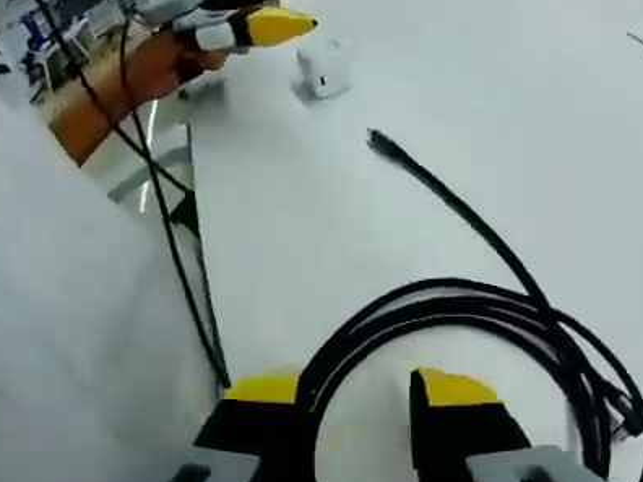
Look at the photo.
[INFO] depth order the surface at (244, 197) vs the surface at (265, 0) - farther: The surface at (265, 0).
[INFO] depth reading for the surface at (358, 283): 0.167 m.
[INFO] depth to the surface at (499, 75): 0.244 m.
[INFO] farther object (the surface at (233, 304) | the surface at (513, 445)): The surface at (233, 304).
[INFO] depth to the surface at (431, 137): 0.214 m.
[INFO] point-to-point distance the surface at (265, 0)–the surface at (358, 283): 0.277 m.
